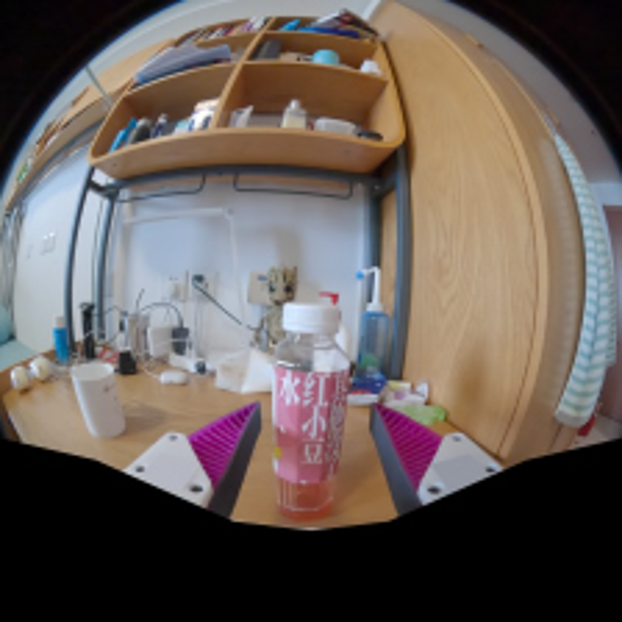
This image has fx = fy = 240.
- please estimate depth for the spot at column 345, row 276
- 68.2 centimeters
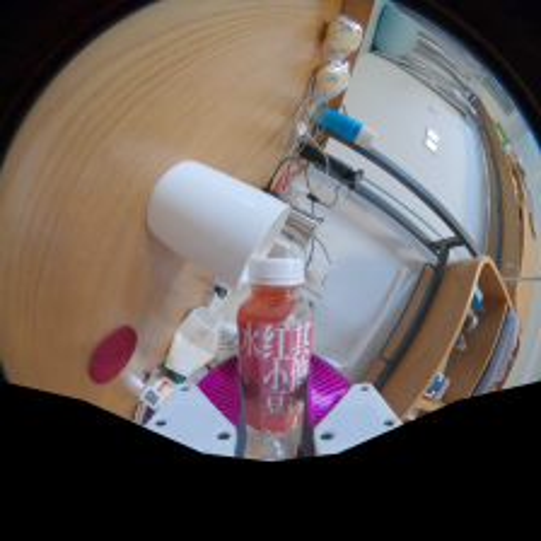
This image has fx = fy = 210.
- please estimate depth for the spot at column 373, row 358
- 55.9 centimeters
